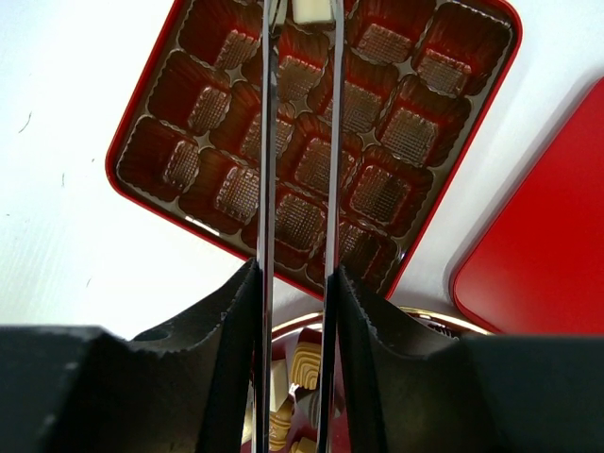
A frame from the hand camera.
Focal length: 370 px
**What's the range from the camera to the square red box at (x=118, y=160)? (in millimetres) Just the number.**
219

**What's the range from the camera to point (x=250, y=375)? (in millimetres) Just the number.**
112

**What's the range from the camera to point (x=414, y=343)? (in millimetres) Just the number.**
71

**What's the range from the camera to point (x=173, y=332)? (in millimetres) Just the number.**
77

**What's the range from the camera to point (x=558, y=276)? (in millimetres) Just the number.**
239

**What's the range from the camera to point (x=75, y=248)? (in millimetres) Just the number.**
283

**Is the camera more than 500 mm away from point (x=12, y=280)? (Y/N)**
N.

